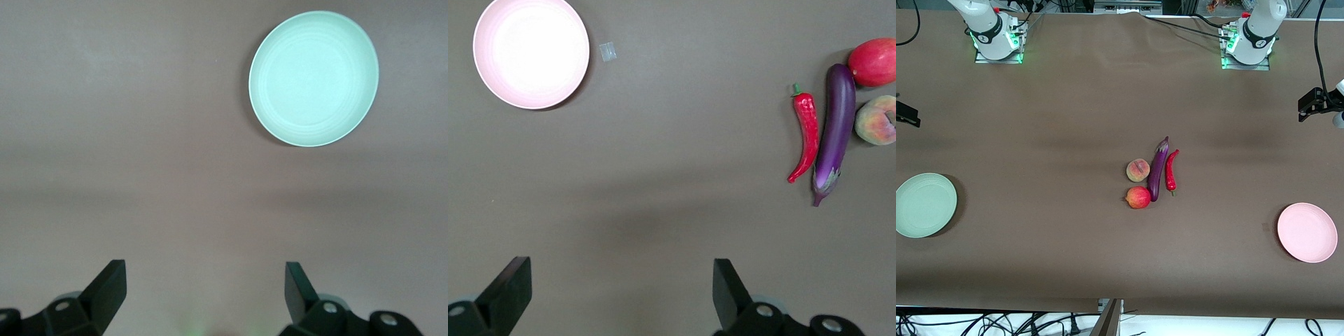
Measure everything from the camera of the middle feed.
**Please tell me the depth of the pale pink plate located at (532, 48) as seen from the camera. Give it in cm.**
Looks like 53.4 cm.

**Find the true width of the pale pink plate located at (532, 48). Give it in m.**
Probably around 0.200 m.

